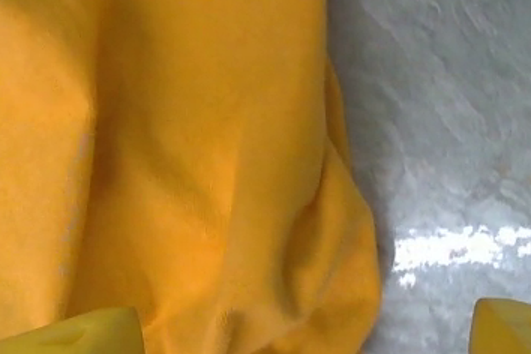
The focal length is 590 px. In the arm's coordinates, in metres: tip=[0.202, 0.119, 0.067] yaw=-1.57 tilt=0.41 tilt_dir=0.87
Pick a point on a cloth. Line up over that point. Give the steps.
Cloth: at (80, 105)
Where the gripper would land: (359, 241)
Offset right in the image ≈ -0.059 m
Offset up in the image ≈ 0.031 m
Image right, in the arm's axes = (cos(yaw), sin(yaw)) = (cos(-1.57), sin(-1.57)) = (0.001, -1.000)
Image up, in the arm's axes = (-sin(yaw), cos(yaw)) = (1.000, 0.001)
Move = offset right × image right + offset up × image up = -0.059 × (0.001, -1.000) + 0.031 × (1.000, 0.001) = (0.031, 0.059) m
Target = tip + move = (0.202, 0.119) + (0.031, 0.059) = (0.233, 0.178) m
Length of the move = √(0.031² + 0.059²) = 0.067 m
Lined up to begin with (within 0.02 m)? 0.067 ≥ 0.02, so no
